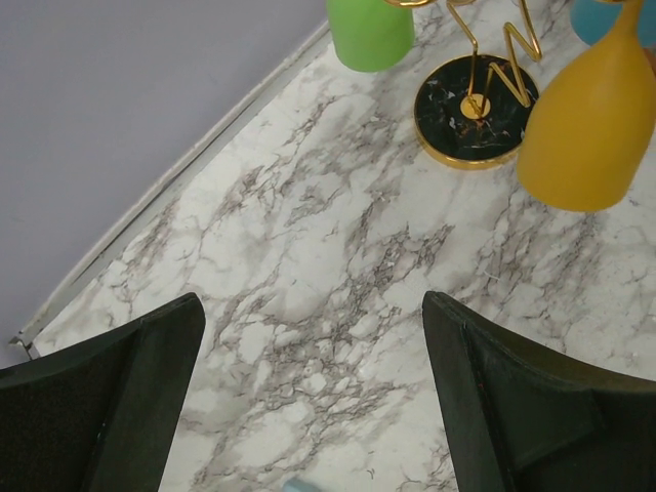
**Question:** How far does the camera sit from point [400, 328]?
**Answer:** It's 0.485 metres away.

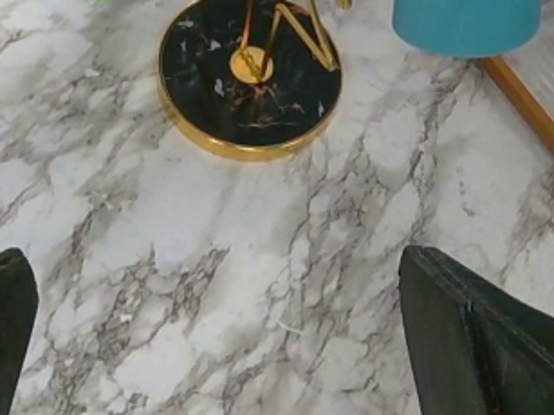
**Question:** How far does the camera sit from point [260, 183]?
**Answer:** It's 0.565 metres away.

